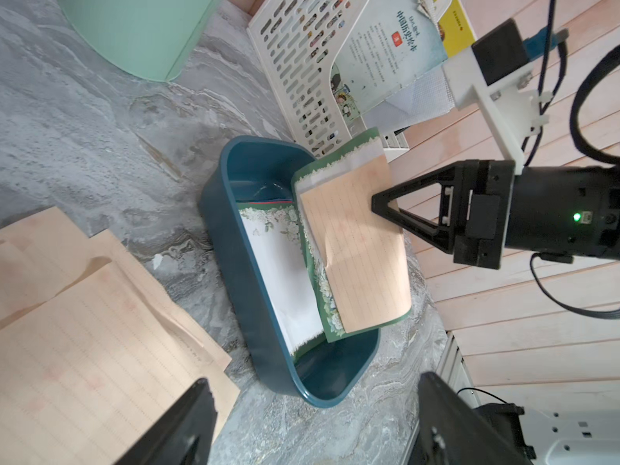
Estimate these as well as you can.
the tan lined sheet near 360,242 lateral position vs fingertips:
right by 4.1 cm
fingertip plane to the tan lined sheet near 360,242:
15.1 cm
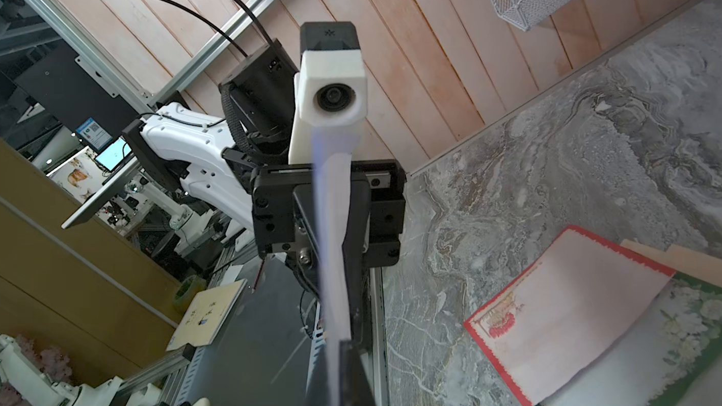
the stationery sheet near 561,313 lateral position vs fingertips:
right by 22.7 cm
fingertip plane to the stationery sheet near 561,313:
19.1 cm
